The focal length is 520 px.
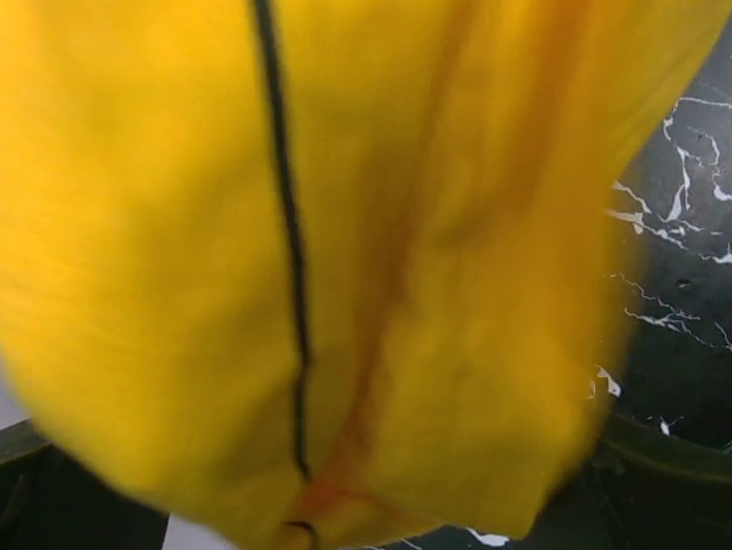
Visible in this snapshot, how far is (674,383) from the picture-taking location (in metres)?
0.340

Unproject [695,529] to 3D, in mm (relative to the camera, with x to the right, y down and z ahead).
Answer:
(37, 28, 58)

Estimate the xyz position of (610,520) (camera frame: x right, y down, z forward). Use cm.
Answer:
(3.6, 3.6, 7.6)

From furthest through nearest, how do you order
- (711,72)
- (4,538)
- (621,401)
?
(621,401) > (711,72) > (4,538)

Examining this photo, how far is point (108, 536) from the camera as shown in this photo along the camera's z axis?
0.090m

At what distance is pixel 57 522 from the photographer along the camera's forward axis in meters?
0.073

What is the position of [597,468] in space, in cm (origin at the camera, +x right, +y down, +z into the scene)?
(3.6, 3.0, 8.0)

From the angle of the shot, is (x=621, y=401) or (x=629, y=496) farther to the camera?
(x=621, y=401)

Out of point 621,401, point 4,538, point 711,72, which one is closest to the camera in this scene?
point 4,538

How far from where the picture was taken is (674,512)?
0.062 m

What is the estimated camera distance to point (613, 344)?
13.60 inches

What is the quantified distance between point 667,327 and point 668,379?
3.6 cm

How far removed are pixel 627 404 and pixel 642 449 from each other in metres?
0.310

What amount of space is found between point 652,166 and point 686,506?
29.9cm

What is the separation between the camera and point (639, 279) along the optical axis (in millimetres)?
331

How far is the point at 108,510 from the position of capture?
0.091 meters

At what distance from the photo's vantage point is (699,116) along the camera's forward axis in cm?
30.1

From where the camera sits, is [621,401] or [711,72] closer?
[711,72]

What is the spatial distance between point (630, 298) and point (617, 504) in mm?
293

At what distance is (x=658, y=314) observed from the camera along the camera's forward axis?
333 mm

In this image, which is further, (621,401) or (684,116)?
(621,401)

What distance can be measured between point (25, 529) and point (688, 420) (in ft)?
1.256

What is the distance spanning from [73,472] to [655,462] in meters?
0.087
